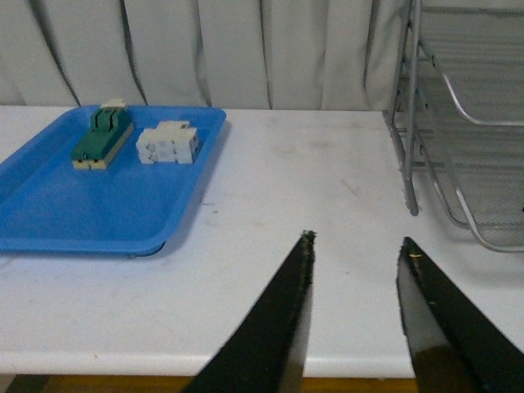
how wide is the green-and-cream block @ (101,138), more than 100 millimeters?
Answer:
no
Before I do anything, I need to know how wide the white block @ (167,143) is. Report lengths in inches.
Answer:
Just about 3 inches.
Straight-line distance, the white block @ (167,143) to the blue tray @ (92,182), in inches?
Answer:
I get 4 inches.
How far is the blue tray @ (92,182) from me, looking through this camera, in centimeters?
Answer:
Maybe 55 centimeters.
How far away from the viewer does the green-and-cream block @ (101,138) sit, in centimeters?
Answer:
About 59 centimeters from the camera.
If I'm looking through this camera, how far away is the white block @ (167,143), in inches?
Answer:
Maybe 23 inches.
